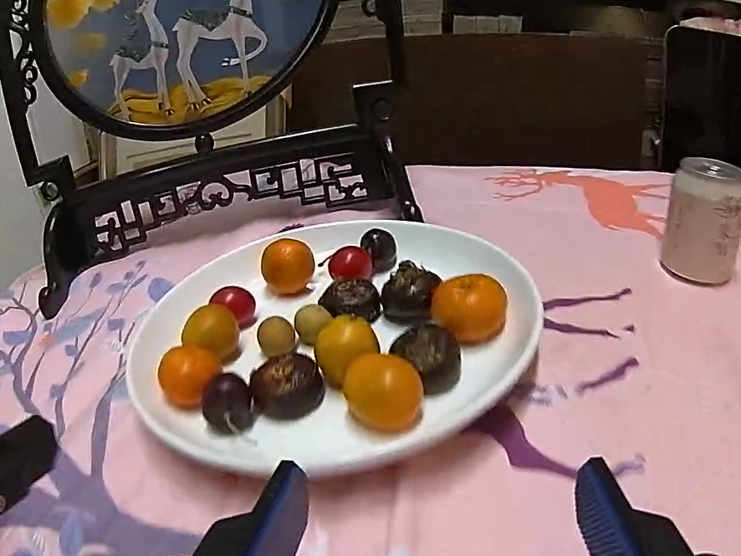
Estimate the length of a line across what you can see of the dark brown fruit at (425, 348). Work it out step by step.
Physical size ~ 3.8 cm
Opposite edges: (409, 330), (455, 384)
Size in the image = sqrt((455 - 409)**2 + (384 - 330)**2) = 71 px
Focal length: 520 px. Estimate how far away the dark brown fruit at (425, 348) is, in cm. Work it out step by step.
Distance from the camera = focal length * physical size / size in the image = 520 * 3.8 / 71 = 27.8 cm
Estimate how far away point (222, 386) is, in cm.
24.5
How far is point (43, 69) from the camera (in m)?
0.322
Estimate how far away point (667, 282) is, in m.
0.376
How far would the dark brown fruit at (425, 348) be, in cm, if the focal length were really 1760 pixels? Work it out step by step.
Distance from the camera = focal length * physical size / size in the image = 1760 * 3.8 / 71 = 94.2 cm
